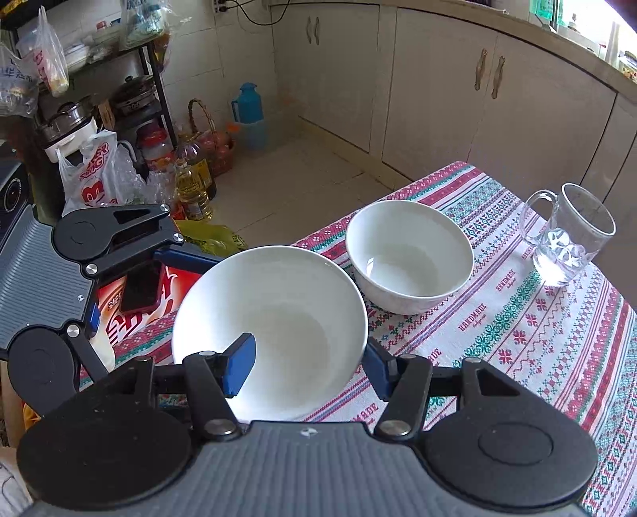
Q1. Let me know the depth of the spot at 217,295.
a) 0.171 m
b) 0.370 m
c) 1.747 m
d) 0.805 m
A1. a

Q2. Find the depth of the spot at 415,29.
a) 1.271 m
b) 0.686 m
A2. b

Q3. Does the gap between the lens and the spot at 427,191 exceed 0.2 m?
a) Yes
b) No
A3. a

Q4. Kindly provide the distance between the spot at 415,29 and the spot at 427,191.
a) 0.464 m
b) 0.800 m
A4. b

